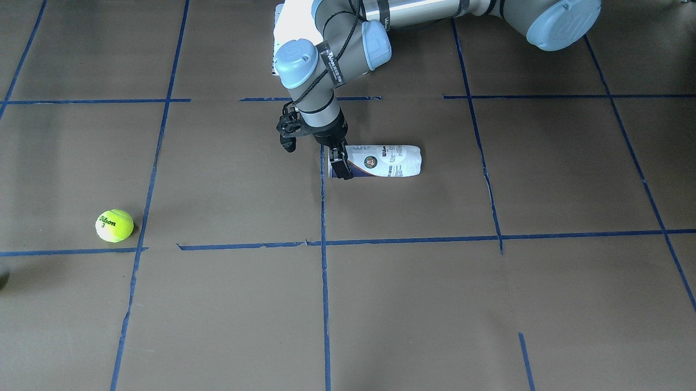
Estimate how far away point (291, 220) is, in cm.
85.3
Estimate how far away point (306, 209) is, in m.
0.865
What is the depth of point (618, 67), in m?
1.082
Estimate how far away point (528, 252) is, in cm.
84.7
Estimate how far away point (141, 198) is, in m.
0.853
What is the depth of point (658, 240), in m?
0.875
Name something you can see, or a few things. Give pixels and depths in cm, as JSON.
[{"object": "yellow tennis ball", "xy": [115, 226], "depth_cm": 77.1}]
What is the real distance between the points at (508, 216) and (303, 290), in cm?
50.2
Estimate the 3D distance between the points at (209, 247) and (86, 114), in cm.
49.1
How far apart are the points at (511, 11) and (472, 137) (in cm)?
30.9
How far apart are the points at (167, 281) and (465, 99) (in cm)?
85.4
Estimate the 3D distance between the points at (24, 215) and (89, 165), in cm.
16.5
